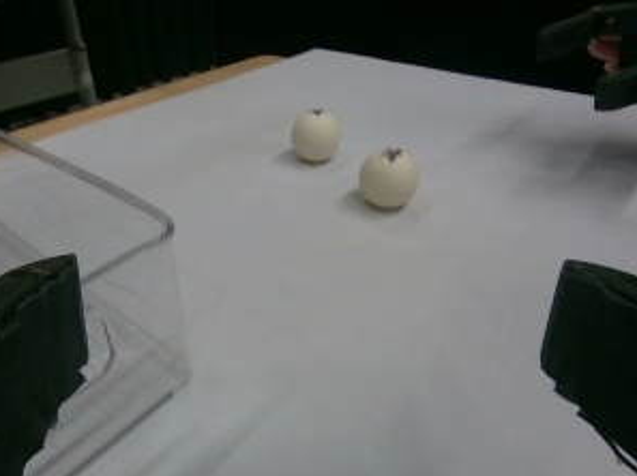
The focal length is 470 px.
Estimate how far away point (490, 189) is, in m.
0.343
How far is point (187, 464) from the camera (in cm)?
17.3
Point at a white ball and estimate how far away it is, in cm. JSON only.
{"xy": [316, 129], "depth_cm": 36.0}
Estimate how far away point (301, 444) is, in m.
0.179
